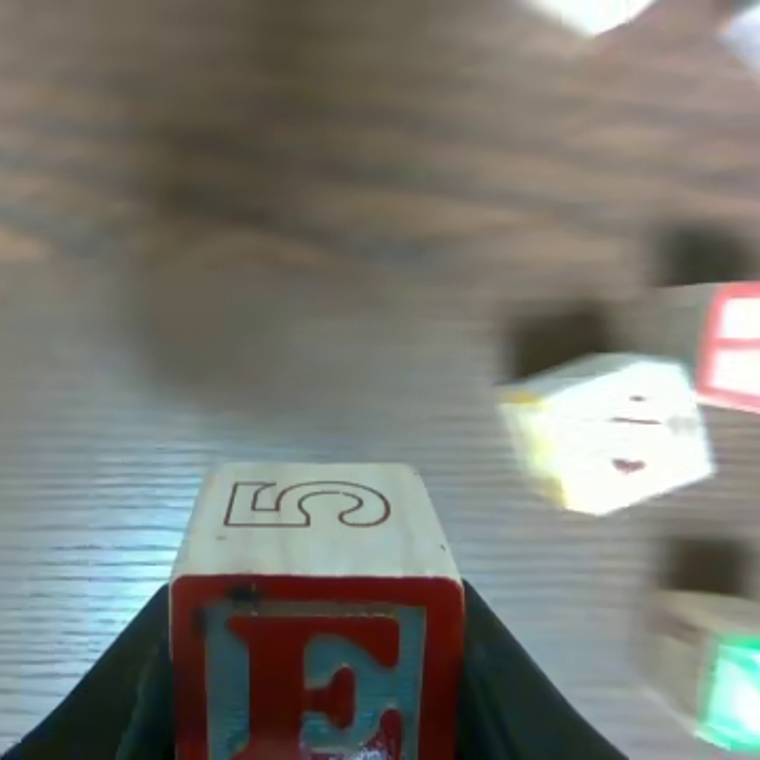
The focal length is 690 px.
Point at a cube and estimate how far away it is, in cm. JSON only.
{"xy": [317, 592], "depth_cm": 6.8}
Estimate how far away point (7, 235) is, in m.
0.181
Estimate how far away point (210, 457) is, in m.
0.188
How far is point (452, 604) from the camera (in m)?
0.069
